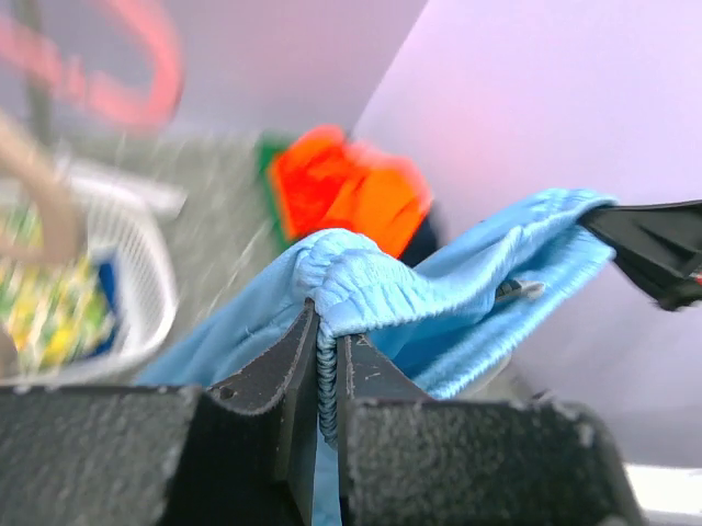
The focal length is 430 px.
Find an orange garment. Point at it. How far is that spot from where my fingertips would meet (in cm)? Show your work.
Where the fingertips would meet: at (332, 316), depth ≈ 14.9 cm
Orange garment: at (332, 183), depth ≈ 75.4 cm
Ahead = object depth - fingertip depth = 75.4 - 14.9 = 60.5 cm
Right of the fingertips ≈ -2.3 cm
Down from the fingertips ≈ -16.2 cm
Straight-line distance = sqrt(ahead^2 + right^2 + down^2) = sqrt(60.5^2 + (-2.3)^2 + (-16.2)^2) = 62.7 cm
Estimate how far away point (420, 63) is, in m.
0.863
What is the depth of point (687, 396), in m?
0.646
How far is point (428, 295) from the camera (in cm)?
15.5
